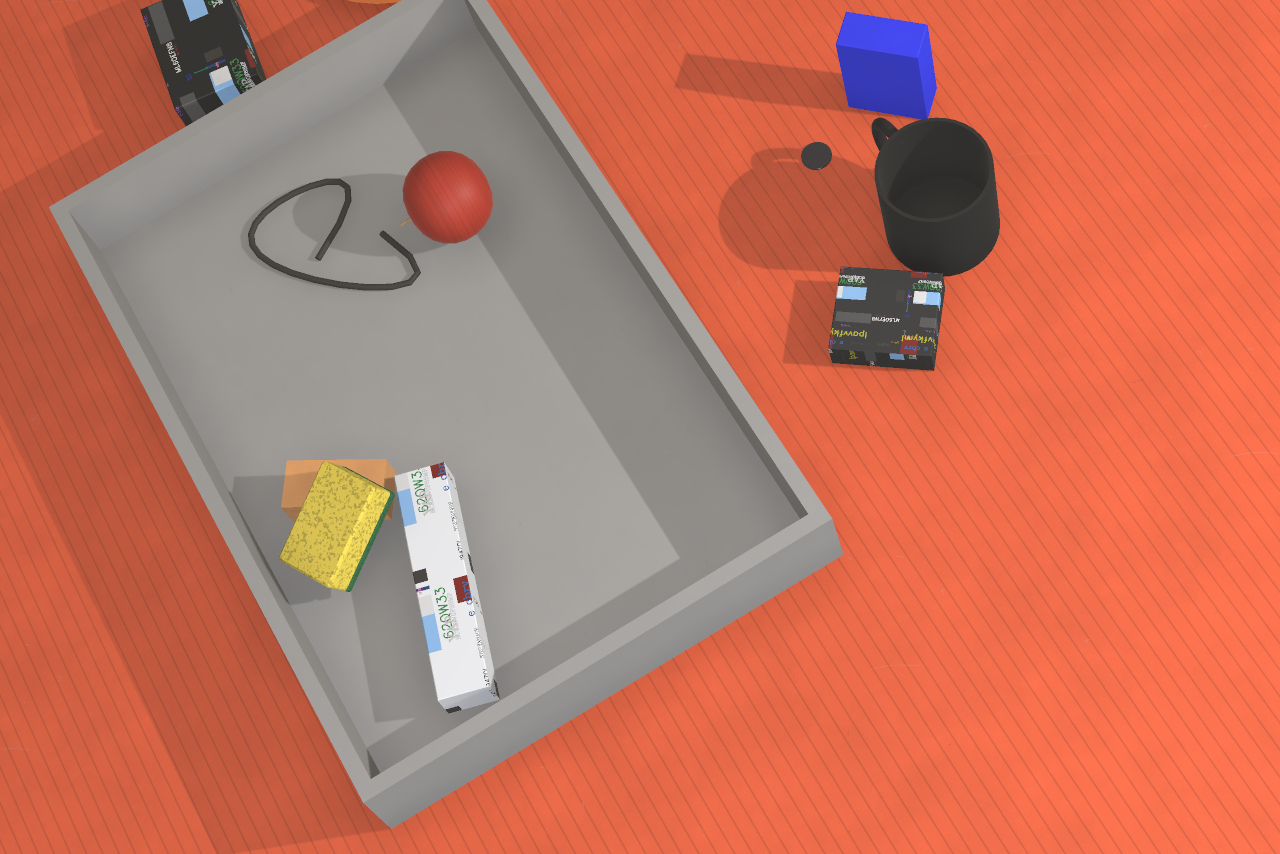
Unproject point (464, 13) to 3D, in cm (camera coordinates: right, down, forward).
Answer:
(-15.0, -35.2, 213.0)

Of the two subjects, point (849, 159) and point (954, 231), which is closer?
point (954, 231)

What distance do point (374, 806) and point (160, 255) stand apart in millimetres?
557

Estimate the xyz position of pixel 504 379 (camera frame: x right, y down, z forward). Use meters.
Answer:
(-0.109, -0.038, 2.014)

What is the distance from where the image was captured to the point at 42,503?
2.050 meters

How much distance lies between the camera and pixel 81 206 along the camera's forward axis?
207.6 cm

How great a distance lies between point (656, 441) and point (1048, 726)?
0.381 m

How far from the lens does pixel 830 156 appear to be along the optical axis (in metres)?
2.043

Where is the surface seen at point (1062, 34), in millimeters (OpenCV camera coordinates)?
(347, -322, 2051)

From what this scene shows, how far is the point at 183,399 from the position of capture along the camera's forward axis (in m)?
2.062

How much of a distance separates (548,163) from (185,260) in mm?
320

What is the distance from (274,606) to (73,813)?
0.234 m

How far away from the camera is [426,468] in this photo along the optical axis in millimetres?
1956

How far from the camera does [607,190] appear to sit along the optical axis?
6.508ft

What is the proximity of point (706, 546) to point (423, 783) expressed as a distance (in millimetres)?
283

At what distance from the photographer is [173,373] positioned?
2.073 m

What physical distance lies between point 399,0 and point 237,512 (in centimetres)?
48.7

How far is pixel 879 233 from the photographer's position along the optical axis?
2.008 m

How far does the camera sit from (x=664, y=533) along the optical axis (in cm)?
193.5

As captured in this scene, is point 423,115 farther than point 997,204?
Yes

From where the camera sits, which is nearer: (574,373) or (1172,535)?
(1172,535)
